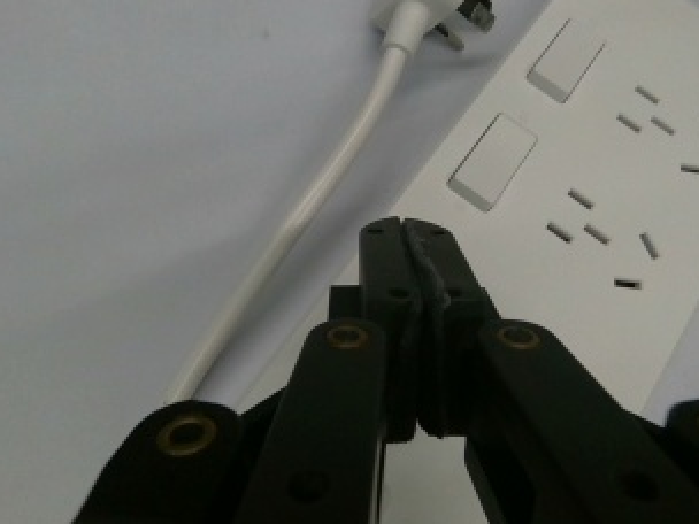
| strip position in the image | column 615, row 198 |
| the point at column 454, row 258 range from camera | 9.0 cm |
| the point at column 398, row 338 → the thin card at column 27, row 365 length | not visible |
